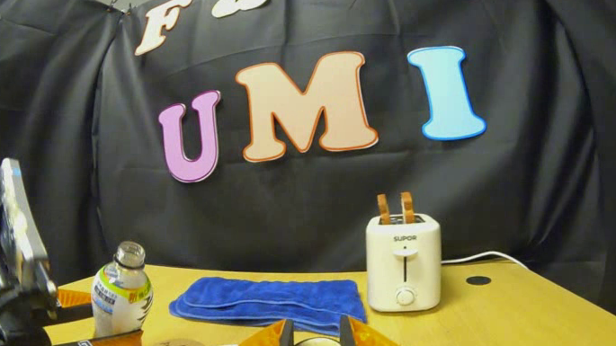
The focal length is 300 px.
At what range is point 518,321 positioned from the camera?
306 millimetres

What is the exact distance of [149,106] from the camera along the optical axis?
3.377 feet

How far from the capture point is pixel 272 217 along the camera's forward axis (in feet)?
2.78

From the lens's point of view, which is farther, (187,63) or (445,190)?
(187,63)

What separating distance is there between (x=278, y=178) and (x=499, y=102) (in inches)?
26.91

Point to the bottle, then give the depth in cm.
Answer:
[121,299], 21.4 cm

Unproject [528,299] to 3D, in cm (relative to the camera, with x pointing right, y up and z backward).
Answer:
(40.5, -25.3, -36.3)

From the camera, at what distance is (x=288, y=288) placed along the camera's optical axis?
530mm

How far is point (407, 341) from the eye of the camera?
0.34 m

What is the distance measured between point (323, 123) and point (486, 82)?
50.4 centimetres

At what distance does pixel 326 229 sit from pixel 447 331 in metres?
0.51

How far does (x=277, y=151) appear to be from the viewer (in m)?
0.85

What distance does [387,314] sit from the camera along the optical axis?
0.44 meters

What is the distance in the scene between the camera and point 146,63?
3.562 ft

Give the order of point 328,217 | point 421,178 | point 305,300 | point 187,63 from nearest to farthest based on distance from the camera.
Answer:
point 305,300 < point 421,178 < point 328,217 < point 187,63

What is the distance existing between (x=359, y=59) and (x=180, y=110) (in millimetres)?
657

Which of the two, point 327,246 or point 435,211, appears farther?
point 327,246

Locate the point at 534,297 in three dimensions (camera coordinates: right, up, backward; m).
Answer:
(0.425, -0.252, -0.365)
